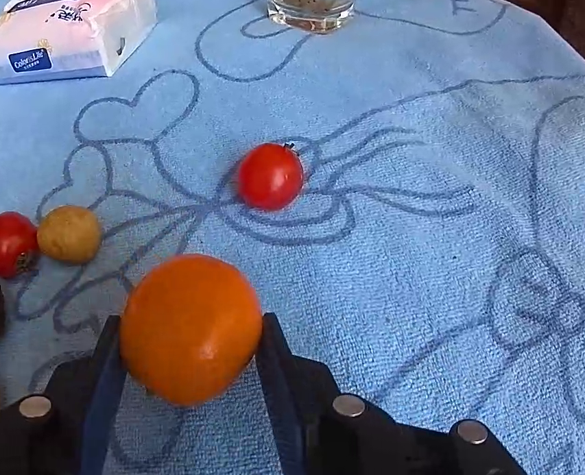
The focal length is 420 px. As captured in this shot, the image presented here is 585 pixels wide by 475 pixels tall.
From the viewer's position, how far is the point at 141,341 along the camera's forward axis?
97mm

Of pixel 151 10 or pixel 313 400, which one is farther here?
pixel 151 10

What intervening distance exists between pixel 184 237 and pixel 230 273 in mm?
66

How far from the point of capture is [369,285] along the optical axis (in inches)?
6.16

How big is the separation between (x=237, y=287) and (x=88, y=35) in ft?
0.69

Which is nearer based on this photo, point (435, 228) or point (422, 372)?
point (422, 372)

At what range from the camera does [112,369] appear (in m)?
0.09

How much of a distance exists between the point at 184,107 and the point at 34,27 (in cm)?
13.2

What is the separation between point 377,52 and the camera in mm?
251

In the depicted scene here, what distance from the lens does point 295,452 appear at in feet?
0.24

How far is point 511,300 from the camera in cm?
14.8

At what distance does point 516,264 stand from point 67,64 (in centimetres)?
28.2

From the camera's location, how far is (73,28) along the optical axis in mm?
218

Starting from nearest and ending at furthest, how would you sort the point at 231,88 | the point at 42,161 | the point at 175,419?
the point at 175,419 → the point at 42,161 → the point at 231,88

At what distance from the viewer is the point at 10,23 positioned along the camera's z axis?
227 mm

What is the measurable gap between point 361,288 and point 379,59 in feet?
0.53

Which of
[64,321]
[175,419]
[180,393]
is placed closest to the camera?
[180,393]

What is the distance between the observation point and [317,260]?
16.1cm

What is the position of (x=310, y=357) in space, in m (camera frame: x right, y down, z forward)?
(0.007, 0.040, 0.140)

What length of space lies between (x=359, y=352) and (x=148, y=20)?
27.5cm

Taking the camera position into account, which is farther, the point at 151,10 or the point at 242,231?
the point at 151,10

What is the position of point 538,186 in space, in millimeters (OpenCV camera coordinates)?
(116, -21, 171)

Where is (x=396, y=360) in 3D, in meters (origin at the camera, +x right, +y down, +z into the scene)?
(0.037, 0.041, 0.138)
